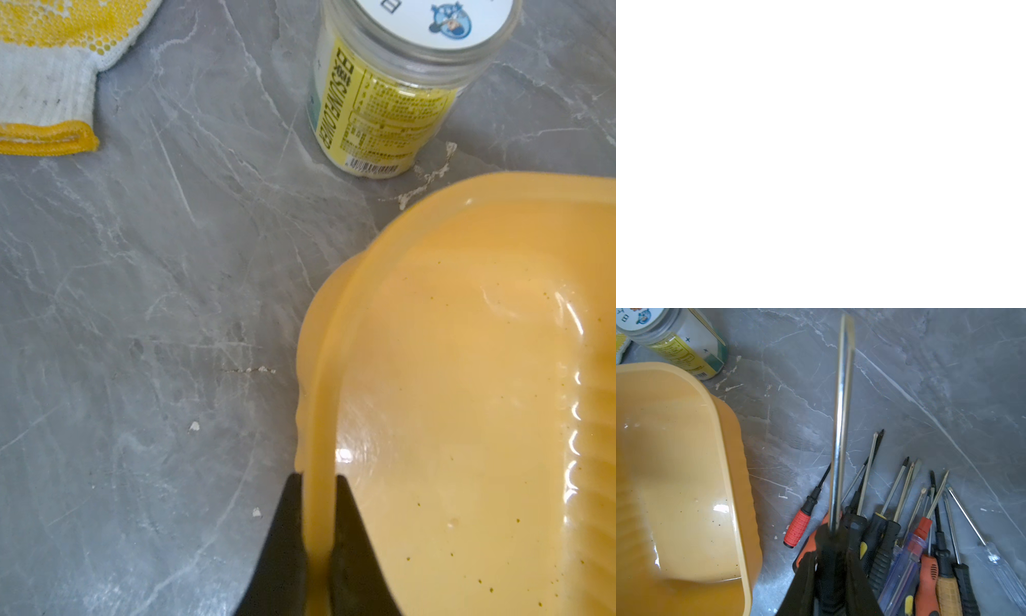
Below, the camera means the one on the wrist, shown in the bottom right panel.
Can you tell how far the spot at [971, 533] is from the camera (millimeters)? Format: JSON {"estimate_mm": 194}
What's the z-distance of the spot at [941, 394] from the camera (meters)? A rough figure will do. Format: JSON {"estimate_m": 0.22}
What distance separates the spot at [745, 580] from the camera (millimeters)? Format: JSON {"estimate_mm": 161}
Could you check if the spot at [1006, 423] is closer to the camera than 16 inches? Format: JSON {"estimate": true}
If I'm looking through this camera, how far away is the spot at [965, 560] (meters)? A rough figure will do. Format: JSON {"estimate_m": 0.19}
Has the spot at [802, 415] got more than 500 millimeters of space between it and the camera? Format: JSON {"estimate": false}
